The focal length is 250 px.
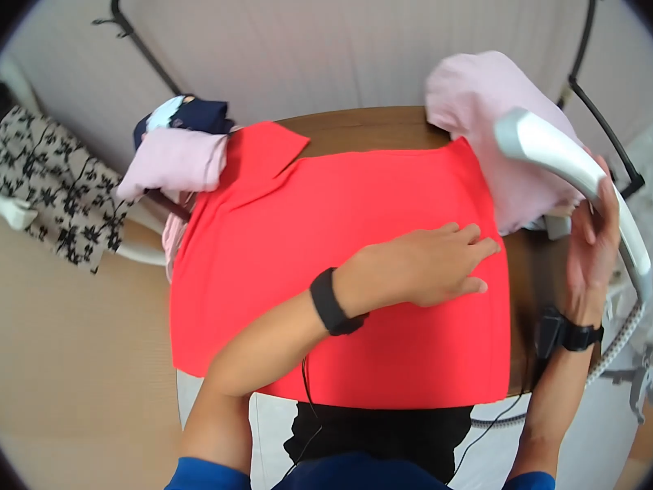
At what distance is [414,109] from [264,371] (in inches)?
19.59

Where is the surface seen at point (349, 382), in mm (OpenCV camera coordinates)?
(31, 186, 303)

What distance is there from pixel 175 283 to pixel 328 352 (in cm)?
31.7

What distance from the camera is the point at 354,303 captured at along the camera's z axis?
19.8 cm

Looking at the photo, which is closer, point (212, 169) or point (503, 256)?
point (503, 256)

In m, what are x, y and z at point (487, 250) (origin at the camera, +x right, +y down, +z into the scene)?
(0.176, 0.005, 0.233)

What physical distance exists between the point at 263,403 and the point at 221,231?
3.000 feet

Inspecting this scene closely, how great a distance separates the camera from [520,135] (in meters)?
0.174

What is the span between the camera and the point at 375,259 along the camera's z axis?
0.682ft

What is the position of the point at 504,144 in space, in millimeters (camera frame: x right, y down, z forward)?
(171, -99, 183)

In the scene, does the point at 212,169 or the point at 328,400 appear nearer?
the point at 328,400

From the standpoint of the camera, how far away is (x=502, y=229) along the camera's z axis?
0.994ft

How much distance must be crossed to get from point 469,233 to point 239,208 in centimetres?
37.0

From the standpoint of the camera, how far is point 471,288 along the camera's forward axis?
0.222 m

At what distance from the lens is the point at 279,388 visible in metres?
0.312

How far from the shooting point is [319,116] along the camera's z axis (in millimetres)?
467

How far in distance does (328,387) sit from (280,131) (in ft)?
1.602

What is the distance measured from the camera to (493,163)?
275mm

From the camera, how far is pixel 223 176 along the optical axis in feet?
1.601

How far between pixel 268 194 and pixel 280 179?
0.036 metres
